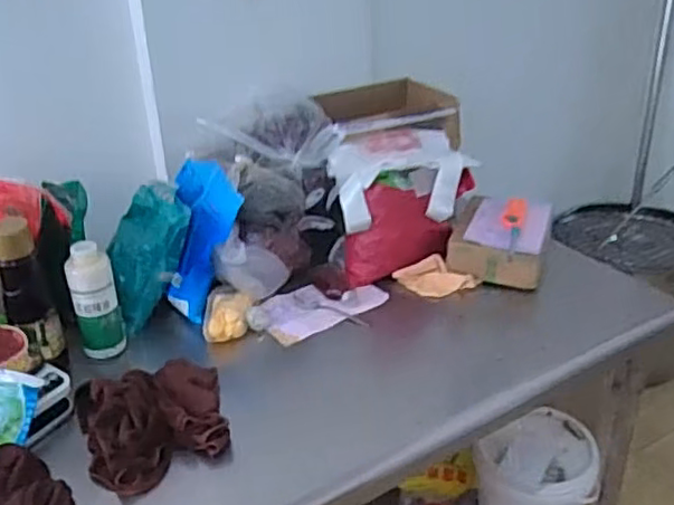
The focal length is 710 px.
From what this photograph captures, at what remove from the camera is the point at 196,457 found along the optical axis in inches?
38.25

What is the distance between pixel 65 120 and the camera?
47.05 inches

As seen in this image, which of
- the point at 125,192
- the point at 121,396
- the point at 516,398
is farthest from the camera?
the point at 125,192

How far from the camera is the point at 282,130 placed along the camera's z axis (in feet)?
4.290

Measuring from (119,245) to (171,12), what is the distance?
0.411 m

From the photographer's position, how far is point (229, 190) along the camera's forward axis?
112.5 cm

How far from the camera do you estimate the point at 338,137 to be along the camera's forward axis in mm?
1248

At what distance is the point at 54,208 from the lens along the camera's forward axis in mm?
1098

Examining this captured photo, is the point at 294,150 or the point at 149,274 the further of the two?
the point at 294,150

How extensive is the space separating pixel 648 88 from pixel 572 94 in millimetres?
260

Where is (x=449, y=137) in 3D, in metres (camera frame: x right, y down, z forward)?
(0.227, -0.231, 1.445)

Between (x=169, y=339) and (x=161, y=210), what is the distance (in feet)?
0.722

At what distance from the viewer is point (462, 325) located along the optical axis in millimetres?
1277

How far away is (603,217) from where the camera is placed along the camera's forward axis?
7.211ft

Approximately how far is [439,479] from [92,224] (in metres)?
0.905

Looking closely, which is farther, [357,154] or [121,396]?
[357,154]

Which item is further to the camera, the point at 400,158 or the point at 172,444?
the point at 400,158

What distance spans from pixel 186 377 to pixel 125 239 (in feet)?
0.927

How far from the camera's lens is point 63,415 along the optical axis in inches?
39.65

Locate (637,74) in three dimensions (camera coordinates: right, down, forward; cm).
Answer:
(87.3, -51.9, 211.3)

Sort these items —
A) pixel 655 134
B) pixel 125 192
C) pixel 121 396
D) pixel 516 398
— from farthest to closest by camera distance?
pixel 655 134 > pixel 125 192 > pixel 516 398 > pixel 121 396

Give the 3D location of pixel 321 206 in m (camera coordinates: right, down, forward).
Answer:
(-0.030, -0.087, 1.331)

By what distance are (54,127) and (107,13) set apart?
8.39 inches
